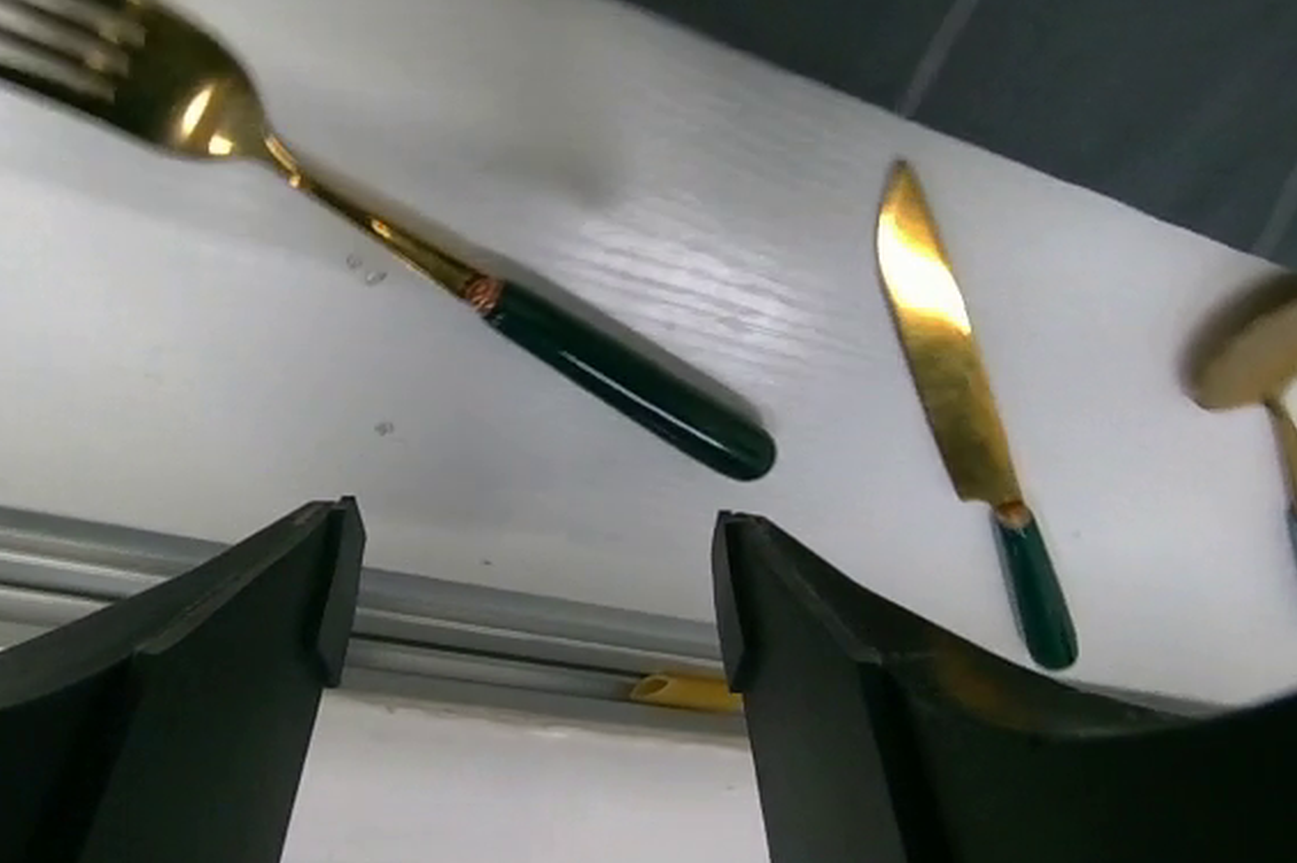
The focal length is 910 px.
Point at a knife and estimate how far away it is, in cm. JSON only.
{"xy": [921, 290], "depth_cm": 20.1}
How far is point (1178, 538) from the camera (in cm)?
27.2
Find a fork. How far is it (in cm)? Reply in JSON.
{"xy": [99, 49], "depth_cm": 14.6}
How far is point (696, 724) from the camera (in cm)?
29.8
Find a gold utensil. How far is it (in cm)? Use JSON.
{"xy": [1247, 350], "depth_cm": 21.4}
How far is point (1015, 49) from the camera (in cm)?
15.7
